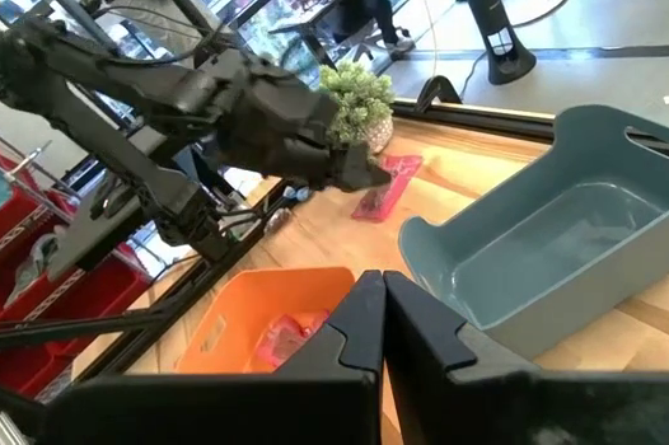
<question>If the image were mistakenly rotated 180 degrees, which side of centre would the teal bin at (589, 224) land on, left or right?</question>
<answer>Left</answer>
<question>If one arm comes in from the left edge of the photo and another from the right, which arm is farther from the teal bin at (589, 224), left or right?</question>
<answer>Left</answer>
